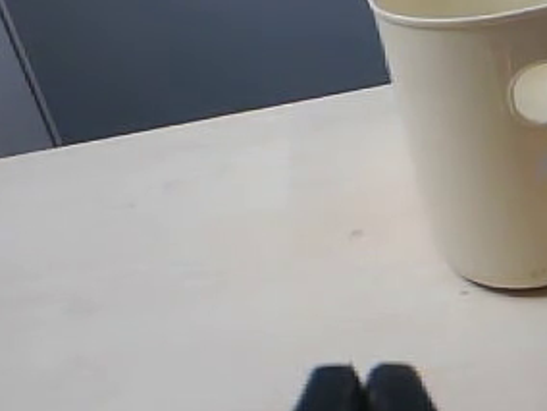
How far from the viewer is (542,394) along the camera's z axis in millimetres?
410

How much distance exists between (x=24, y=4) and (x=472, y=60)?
2.579 ft

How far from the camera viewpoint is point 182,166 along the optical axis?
691 millimetres

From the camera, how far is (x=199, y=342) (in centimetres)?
50.5

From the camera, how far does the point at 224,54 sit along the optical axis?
1.096 m

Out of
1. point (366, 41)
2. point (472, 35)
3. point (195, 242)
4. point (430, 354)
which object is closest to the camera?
point (472, 35)

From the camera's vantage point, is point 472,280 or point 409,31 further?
point 472,280

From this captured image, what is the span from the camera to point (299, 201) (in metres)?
0.609

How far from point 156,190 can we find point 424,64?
29.4cm

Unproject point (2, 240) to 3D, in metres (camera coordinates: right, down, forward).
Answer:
(-0.180, 0.023, 0.655)

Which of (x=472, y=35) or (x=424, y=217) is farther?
(x=424, y=217)

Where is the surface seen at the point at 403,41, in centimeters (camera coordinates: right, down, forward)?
(5.8, -7.4, 42.1)

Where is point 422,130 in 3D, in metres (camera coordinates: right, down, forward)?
(0.072, -0.036, 0.452)

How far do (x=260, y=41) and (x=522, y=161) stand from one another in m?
0.689

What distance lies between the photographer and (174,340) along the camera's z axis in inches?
20.08

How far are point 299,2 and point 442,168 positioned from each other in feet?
2.107

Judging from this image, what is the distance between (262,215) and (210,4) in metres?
0.521

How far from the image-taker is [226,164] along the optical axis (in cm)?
68.0

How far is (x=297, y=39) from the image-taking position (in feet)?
3.547

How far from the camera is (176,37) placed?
1.088 m

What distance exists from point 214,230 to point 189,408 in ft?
0.536

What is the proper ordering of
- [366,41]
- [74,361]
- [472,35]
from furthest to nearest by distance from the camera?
[366,41]
[74,361]
[472,35]
